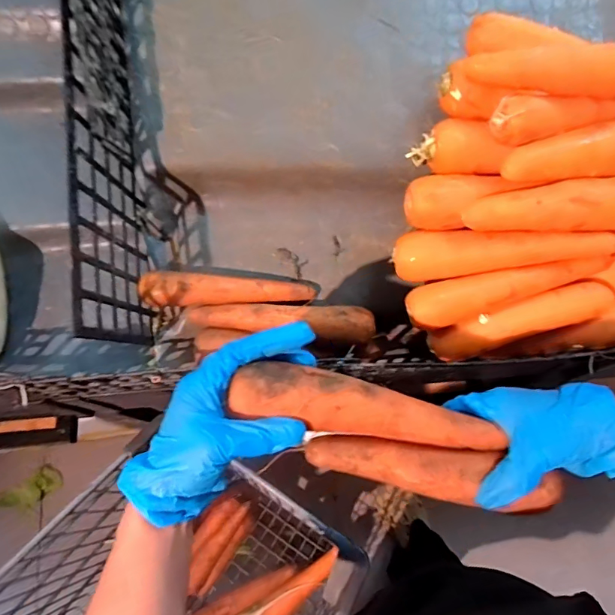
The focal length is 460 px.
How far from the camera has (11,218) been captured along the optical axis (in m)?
0.603

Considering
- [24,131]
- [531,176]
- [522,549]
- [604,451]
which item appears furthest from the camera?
[522,549]

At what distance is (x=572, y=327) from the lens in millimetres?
470

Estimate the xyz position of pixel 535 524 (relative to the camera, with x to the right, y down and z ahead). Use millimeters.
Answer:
(660, 629, 1272)

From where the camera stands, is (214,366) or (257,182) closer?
(214,366)

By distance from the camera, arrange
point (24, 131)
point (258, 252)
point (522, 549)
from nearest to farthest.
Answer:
point (258, 252) < point (24, 131) < point (522, 549)

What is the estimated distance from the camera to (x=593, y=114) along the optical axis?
424mm

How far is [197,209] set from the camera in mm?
530

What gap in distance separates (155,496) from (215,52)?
42.6 cm

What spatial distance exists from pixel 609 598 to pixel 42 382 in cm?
149.4

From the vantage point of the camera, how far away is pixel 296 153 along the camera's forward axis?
482 mm

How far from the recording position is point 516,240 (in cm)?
43.8

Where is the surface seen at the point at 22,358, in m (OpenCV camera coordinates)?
(-0.347, 0.063, 0.571)

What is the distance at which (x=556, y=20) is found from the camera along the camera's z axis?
0.485 m

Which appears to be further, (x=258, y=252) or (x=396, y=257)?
(x=258, y=252)

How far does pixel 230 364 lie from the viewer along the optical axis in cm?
32.4

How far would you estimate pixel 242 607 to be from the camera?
759 mm

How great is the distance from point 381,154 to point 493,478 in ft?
1.123

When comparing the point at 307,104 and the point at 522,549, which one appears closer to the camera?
the point at 307,104

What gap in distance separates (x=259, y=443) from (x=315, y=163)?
11.98 inches

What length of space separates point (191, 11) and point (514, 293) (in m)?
0.435

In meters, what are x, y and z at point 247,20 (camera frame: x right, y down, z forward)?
(-0.061, -0.293, 0.480)

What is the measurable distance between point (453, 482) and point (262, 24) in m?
0.473
